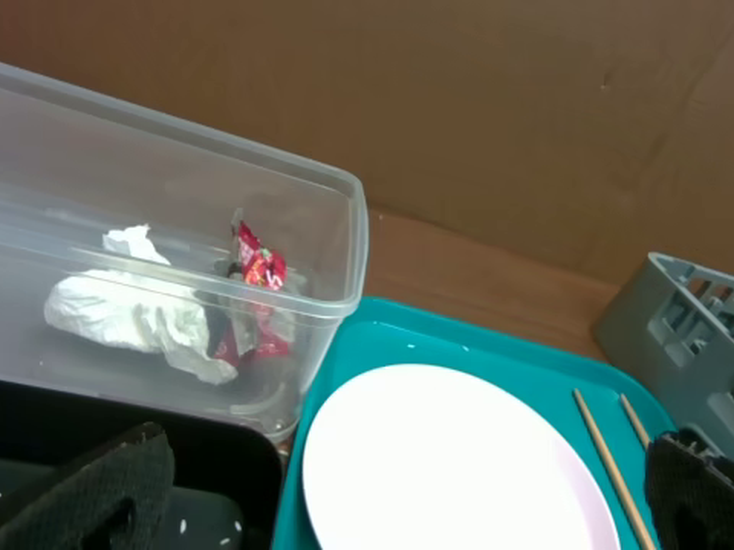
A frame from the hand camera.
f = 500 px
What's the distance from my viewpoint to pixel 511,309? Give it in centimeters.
approx. 50.9 cm

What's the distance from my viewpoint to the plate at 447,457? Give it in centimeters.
approx. 30.5 cm

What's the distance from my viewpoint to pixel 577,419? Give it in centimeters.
approx. 38.2 cm

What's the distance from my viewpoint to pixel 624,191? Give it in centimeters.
approx. 58.7 cm

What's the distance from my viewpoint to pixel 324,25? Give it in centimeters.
approx. 51.8 cm

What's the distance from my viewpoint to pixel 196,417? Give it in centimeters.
approx. 23.2 cm

